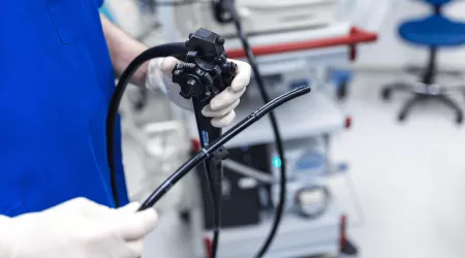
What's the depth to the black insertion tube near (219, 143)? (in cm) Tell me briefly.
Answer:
Maybe 89.7 centimeters.
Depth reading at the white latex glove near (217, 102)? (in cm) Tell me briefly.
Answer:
Roughly 93.7 centimeters from the viewpoint.
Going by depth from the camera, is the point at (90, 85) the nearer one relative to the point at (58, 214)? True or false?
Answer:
false
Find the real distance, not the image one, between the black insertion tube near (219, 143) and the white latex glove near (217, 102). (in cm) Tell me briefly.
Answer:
Around 6.8 centimeters, point to point.
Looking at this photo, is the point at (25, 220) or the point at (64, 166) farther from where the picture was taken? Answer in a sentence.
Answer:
The point at (64, 166) is deeper.
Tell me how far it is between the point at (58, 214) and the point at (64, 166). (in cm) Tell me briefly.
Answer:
17.4 centimeters or so.
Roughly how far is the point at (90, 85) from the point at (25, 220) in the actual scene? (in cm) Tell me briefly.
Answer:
About 27.1 centimeters apart.
